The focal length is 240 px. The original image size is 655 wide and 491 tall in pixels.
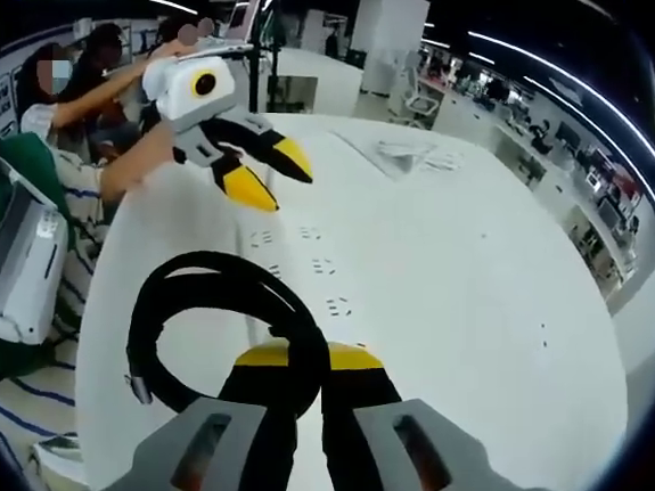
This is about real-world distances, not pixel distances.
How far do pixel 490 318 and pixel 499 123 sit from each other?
9.825 feet

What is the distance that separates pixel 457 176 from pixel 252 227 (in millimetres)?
499

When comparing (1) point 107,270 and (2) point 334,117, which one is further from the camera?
(2) point 334,117

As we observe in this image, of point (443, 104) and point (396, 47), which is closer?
point (443, 104)

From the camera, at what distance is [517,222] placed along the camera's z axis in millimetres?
454

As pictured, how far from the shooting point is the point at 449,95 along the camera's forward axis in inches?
88.40

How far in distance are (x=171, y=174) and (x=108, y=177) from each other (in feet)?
0.378

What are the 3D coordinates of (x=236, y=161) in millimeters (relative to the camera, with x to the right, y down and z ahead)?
(-85, -79, 205)

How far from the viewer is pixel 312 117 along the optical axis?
592mm

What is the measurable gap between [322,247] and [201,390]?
0.670 ft

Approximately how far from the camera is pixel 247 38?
473 mm

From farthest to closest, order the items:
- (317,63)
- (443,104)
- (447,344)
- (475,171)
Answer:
(443,104)
(317,63)
(475,171)
(447,344)

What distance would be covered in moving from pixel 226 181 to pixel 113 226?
21.4 centimetres

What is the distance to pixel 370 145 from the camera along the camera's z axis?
0.517 meters

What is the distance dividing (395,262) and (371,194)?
0.138 meters

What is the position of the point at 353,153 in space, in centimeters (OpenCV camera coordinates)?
(5.6, -19.1, 47.3)

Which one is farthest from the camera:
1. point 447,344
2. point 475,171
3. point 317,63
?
point 317,63

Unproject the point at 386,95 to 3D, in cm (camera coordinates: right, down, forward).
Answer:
(110.9, -267.6, 362.6)

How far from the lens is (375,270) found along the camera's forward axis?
0.917 feet

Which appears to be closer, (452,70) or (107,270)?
(107,270)

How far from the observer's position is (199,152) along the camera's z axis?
19.7cm

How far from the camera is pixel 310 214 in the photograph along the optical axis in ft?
1.058

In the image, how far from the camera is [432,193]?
0.429m
